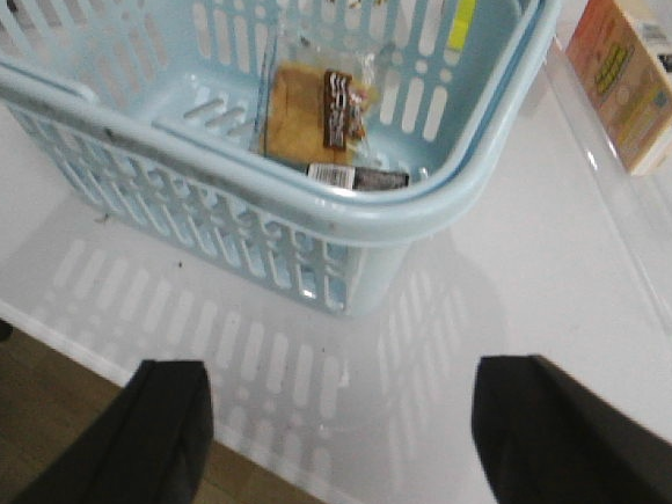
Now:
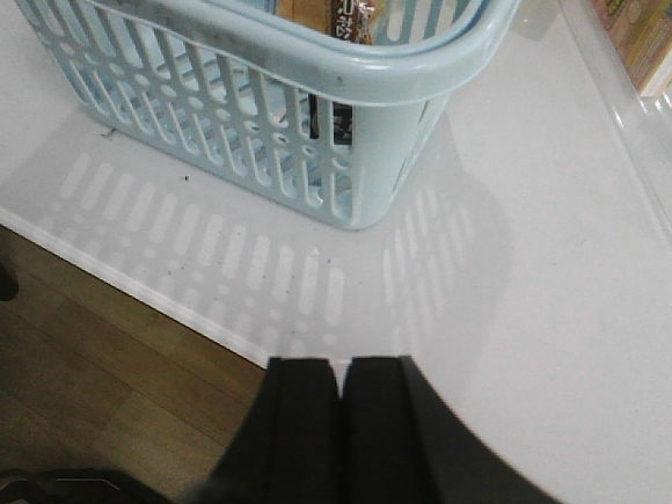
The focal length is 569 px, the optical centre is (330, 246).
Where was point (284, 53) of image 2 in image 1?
[277, 199]
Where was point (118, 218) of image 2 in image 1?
[112, 307]
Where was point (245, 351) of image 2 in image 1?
[238, 446]
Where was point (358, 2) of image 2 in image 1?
[350, 97]
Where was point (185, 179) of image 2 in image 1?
[179, 265]
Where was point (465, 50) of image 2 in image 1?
[455, 195]
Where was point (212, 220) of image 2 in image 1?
[206, 308]
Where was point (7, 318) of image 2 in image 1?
[0, 358]
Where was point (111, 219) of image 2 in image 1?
[105, 308]
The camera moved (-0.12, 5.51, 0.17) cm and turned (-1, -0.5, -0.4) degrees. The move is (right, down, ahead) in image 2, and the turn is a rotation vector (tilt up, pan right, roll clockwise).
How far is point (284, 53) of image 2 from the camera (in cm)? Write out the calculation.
Same point in image 1: (277, 199)
Lens distortion: small
With the camera's turn undone = (277, 199) rotated by (1, 0.5, 0.4) degrees = (282, 189)
Parallax in y = 189 - 53 = 136 px
Pixels from centre = 189 - 246 = -57 px
Depth = (focal length × move down - pixels from centre × move ahead) / parallax = (569 × 5.51 - (-57) × 0.17) / 136 = (3135.19 - (-9.69)) / 136 = 3144.88 / 136 = 23.1 cm
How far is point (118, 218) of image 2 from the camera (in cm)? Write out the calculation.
Same point in image 1: (112, 307)
Lens distortion: small
With the camera's turn undone = (112, 307) rotated by (1, 0.5, 0.4) degrees = (118, 295)
Parallax in y = 295 - 218 = 77 px
Pixels from centre = 295 - 246 = 49 px
Depth = (focal length × move down - pixels from centre × move ahead) / parallax = (569 × 5.51 - 49 × 0.17) / 77 = (3135.19 - 8.33) / 77 = 3126.86 / 77 = 40.6 cm
